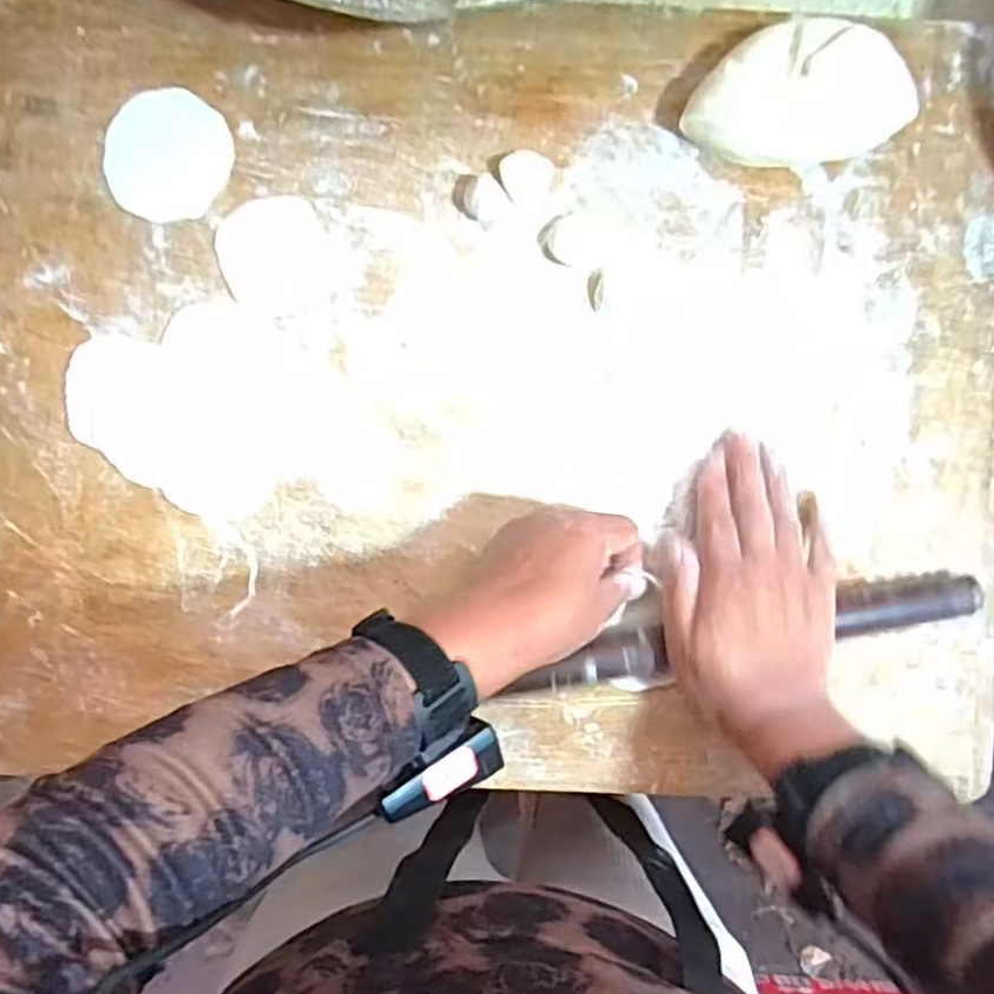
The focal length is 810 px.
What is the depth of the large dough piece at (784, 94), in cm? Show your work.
Edges: (679, 127), (914, 79)
Actual size ≈ 14.1 cm
Size in pixels = √((914 − 679)² + (127 − 79)²) = 240 px
Depth = focal length × actual size ÷ size in pixels = 810 × 14.1 ÷ 240 = 47.6 cm
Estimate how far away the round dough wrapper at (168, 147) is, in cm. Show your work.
Edges: (166, 87), (166, 225)
Actual size ≈ 8.5 cm
Size in pixels = 225 − 87 = 138 px
Depth = focal length × actual size ÷ size in pixels = 810 × 8.5 ÷ 138 = 49.9 cm
